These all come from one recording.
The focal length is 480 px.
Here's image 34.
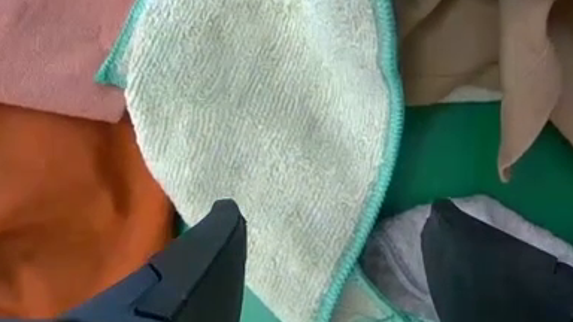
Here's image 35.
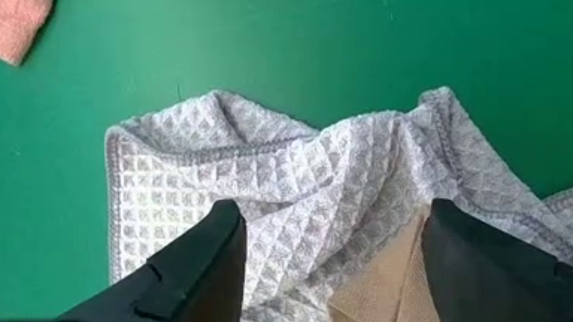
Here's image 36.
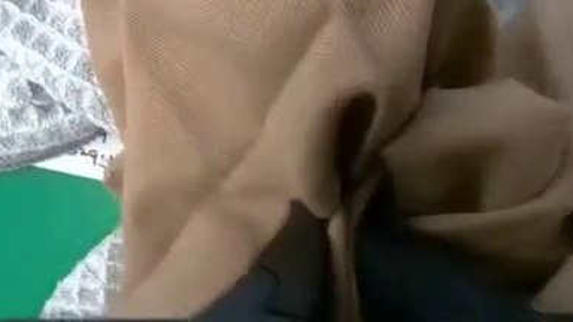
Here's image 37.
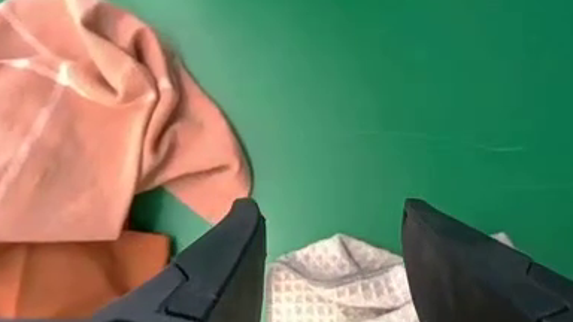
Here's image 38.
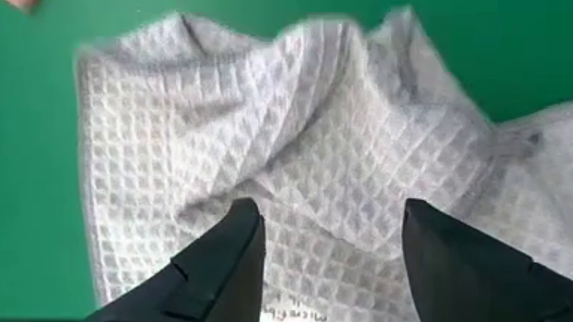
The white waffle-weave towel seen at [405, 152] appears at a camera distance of 17.3 centimeters.
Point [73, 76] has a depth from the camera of 21.1 centimeters.
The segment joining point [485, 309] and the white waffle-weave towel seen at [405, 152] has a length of 10.6 centimeters.
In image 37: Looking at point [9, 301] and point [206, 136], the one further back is point [206, 136].
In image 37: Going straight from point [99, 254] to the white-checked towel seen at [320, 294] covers 14.4 centimeters.
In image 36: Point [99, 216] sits 14.5 centimeters from the camera.
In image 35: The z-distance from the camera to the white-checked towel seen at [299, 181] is 17.4 centimeters.
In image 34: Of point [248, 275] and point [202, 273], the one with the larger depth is point [248, 275].
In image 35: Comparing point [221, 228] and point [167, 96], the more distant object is point [167, 96].
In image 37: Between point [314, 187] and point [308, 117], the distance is 5.1 centimeters.
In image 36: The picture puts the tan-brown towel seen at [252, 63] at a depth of 8.8 centimeters.
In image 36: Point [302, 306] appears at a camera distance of 6.2 centimeters.
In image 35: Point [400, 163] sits 17.1 centimeters from the camera.
